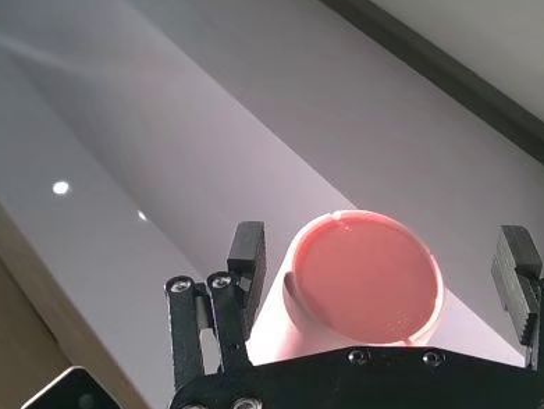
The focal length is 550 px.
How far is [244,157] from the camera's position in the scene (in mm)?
916

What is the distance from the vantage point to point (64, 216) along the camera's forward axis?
1.32m

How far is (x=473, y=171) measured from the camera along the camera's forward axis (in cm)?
84.6

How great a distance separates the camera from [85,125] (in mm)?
1445

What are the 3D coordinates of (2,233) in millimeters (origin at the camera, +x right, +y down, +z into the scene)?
(-605, 62, 1330)

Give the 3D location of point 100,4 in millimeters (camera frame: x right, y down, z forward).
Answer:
(-328, -387, 1086)

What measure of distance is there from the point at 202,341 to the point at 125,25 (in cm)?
99.9

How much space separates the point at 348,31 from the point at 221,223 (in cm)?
44.7

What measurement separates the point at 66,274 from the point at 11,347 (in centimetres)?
16.9

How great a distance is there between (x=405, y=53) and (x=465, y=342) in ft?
1.90

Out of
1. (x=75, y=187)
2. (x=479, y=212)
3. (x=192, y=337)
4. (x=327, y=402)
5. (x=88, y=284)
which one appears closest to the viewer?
(x=327, y=402)

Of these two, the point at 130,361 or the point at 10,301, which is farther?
the point at 10,301

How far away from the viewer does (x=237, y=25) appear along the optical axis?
3.276 ft

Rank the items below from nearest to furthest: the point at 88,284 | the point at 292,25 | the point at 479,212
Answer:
the point at 479,212 < the point at 292,25 < the point at 88,284

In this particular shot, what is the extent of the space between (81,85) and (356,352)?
4.415ft

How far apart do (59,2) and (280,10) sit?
51.6 centimetres

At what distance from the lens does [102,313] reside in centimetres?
117.8

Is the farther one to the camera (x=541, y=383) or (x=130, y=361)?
(x=130, y=361)

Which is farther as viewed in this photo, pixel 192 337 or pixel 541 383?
pixel 192 337

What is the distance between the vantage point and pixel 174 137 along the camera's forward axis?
108.4 centimetres

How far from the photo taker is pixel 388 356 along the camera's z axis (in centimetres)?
11.7

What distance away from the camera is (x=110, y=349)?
113.1 cm

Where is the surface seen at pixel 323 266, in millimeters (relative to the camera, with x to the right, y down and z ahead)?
(16, 19, 166)
